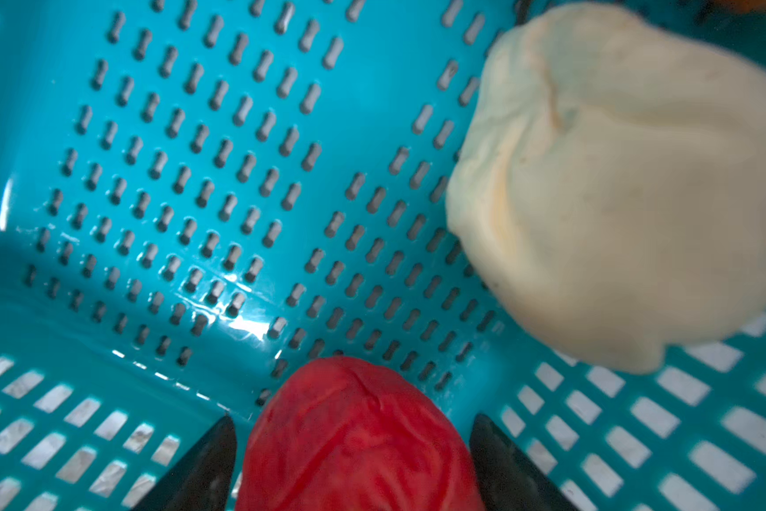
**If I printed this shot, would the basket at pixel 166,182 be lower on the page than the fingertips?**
no

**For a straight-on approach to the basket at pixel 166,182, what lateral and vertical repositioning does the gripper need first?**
left 6.7 centimeters; up 6.3 centimeters

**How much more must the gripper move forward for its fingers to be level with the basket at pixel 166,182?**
approximately 4.8 centimeters

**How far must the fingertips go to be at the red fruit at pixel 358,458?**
approximately 2.8 centimeters

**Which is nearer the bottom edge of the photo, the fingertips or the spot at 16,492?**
the spot at 16,492

